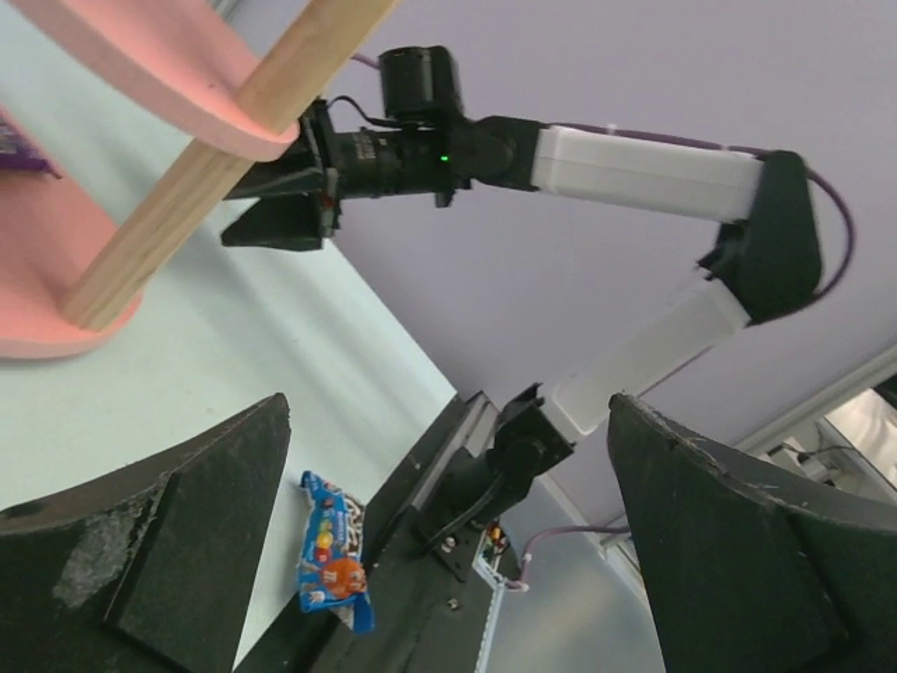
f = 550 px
whats the distance gripper tips -> the purple packet at (20, 154)
Answer in inches. Leave out the unit.
14.7
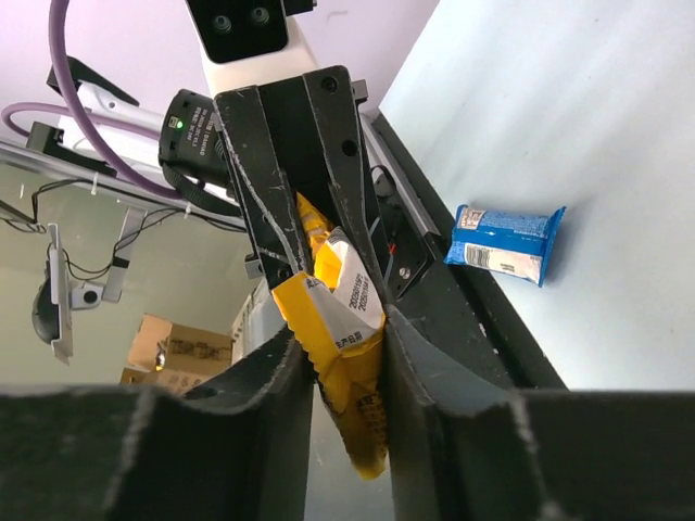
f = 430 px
whats the distance gripper tips -> the blue bag at (495, 241)
Answer in inches. Leave out the unit.
10.2
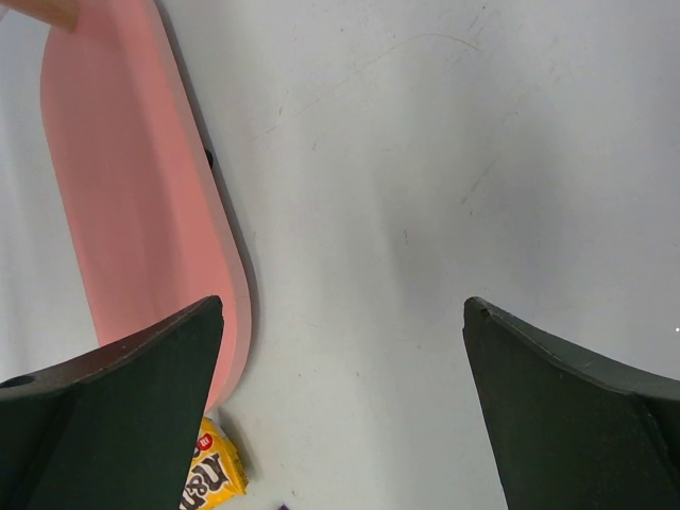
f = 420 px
whats the distance gripper tips -> the yellow bag at (216, 480)
Answer in inches. Leave out the unit.
9.4
